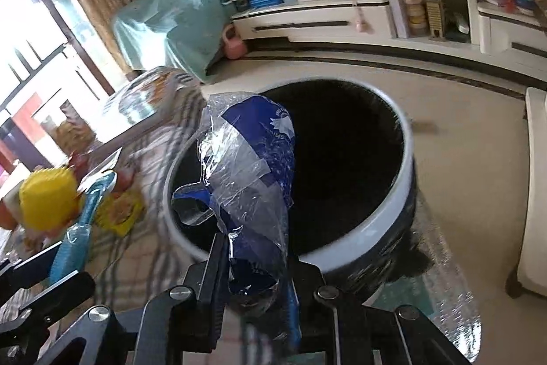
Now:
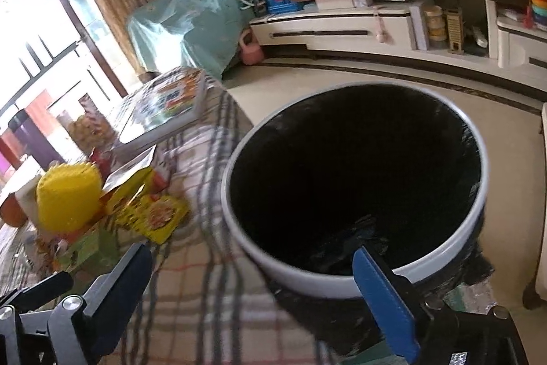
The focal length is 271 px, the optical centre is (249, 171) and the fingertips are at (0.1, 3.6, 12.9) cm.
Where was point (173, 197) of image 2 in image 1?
[133, 194]
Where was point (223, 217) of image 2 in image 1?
[164, 212]
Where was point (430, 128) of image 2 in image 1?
[366, 119]
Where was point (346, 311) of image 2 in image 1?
[264, 295]
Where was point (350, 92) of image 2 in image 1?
[292, 89]
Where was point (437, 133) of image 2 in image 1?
[373, 124]
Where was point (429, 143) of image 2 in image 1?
[369, 134]
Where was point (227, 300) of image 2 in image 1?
[166, 283]
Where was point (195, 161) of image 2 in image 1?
[154, 161]
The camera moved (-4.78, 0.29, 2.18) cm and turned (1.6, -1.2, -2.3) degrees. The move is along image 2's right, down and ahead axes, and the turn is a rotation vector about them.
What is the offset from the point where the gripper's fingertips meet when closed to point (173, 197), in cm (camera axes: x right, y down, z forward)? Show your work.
In image 1: (133, 194)
Lens distortion: too large to triangulate
Depth by eye ≈ 24.4 cm
Right of the camera ≈ -7.0 cm
Down from the camera ≈ 2.4 cm
From the fingertips = (right, down, depth) − fingertips = (-7.0, 2.4, 24.4) − (0.1, 3.6, 12.9) = (-7.1, -1.2, 11.5) cm
Between the fingers? no
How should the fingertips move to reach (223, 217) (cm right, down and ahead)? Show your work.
In image 1: (164, 212)
Lens distortion: small
Without the rotation = (164, 212) rotated by (-1.6, 1.2, 2.3) degrees = (168, 216)
Disparity in x = 168 − 223 = -55 px
Pixels from centre = 168 − 249 = -81 px
Depth = (focal length × move right − pixels from centre × move ahead) / disparity = (271 × (-4.78) − (-81) × 2.18) / (-55) = (-1295.38 − (-176.58)) / (-55) = -1118.8 / (-55) = 20.3 cm
Right of the camera = (x − centre x) × depth / focal length = (223 − 249) × 20.3 / 271 = -1.9 cm
Down from the camera = (y − centre y) × depth / focal length = (217 − 171) × 20.3 / 271 = 3.4 cm
From the fingertips = (right, down, depth) − fingertips = (-1.9, 3.4, 20.3) − (0.1, 3.6, 12.9) = (-2.0, -0.2, 7.4) cm
Between the fingers? no
